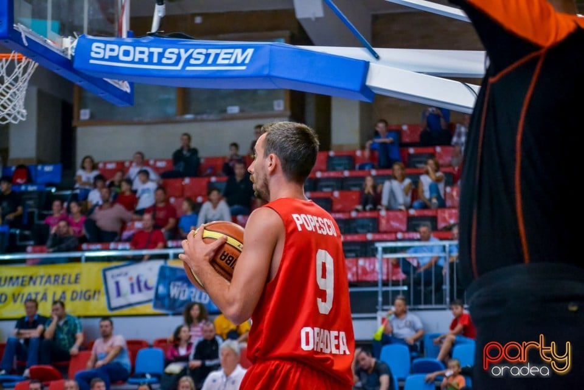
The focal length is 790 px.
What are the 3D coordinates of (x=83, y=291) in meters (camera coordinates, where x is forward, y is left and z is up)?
(13.28, 3.50, -1.61)

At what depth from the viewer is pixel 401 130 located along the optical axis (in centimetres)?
1761

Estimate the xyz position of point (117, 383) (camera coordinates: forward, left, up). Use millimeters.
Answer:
(11828, 2606, -2806)

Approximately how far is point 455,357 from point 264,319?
7.40m

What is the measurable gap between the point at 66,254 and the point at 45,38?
7946 mm

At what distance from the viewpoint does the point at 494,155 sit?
191cm

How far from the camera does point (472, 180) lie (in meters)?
1.96

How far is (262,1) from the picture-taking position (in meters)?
18.5

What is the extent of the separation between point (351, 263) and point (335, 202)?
2.44 meters

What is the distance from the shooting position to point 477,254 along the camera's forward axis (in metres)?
1.90

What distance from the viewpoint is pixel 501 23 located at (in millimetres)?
1871

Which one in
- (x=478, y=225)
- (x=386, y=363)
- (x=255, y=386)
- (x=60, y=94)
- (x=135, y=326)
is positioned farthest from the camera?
(x=60, y=94)

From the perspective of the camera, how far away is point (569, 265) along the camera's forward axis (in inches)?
70.6

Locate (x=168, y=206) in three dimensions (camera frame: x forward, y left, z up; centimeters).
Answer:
(1513, 236, -21)

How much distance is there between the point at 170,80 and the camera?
5.56 meters

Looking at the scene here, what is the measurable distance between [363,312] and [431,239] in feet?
5.28

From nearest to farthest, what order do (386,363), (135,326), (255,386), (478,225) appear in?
1. (478,225)
2. (255,386)
3. (386,363)
4. (135,326)

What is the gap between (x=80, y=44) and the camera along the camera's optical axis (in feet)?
18.9

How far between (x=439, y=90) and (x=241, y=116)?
1384 centimetres

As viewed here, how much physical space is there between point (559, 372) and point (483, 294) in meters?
0.24

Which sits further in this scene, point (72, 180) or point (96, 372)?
point (72, 180)

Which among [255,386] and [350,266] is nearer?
[255,386]

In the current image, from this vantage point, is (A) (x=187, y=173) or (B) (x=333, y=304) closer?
(B) (x=333, y=304)
